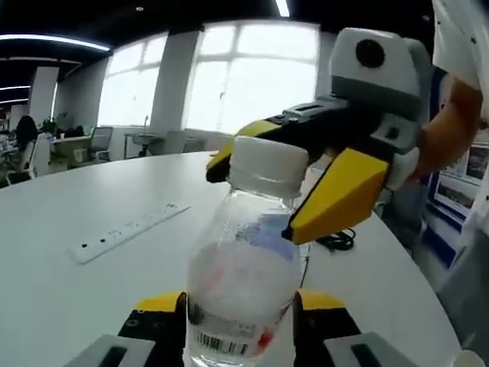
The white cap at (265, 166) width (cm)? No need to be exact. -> roughly 2 cm
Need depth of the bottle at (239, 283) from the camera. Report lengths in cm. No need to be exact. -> roughly 7 cm
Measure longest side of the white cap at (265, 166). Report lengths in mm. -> roughly 28 mm
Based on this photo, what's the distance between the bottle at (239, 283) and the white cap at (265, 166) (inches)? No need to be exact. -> roughly 2 in
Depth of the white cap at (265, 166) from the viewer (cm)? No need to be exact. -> roughly 7 cm
